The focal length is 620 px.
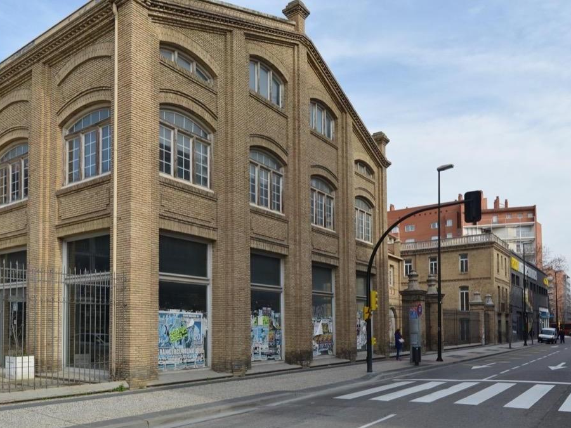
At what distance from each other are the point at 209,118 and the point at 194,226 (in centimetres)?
347

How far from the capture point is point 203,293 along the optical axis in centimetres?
1874

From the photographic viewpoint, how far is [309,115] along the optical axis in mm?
25454

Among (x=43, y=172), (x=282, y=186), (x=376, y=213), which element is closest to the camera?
(x=43, y=172)

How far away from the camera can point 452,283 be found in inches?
2311

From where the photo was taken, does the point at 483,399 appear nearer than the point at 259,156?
Yes

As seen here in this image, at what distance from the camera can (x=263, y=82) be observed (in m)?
22.6

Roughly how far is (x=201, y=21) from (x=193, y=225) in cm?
636

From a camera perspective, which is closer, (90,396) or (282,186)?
(90,396)

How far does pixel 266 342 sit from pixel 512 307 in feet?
167

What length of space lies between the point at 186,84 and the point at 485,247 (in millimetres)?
44283

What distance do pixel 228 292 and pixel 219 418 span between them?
723 cm

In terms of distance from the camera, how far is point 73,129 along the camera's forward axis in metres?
18.7

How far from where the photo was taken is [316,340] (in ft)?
81.4

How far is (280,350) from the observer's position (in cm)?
2224

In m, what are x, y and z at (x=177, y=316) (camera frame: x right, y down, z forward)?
(-3.08, 2.92, 17.52)

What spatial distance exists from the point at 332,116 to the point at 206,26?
32.7 feet

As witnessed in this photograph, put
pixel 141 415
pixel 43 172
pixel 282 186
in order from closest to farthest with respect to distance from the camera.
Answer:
pixel 141 415
pixel 43 172
pixel 282 186

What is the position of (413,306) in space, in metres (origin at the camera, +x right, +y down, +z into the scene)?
(6.29, 4.54, 30.49)

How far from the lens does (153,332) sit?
1592 cm

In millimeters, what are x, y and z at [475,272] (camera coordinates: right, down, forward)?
(17428, 5356, 57229)

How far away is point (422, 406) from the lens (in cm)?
1326

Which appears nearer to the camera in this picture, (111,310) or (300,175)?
(111,310)
